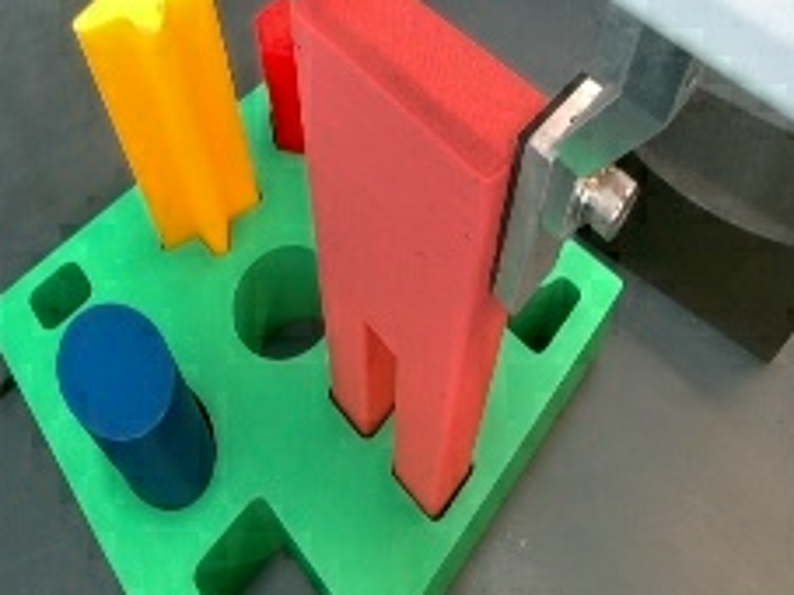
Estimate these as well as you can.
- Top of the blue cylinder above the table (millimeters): 100
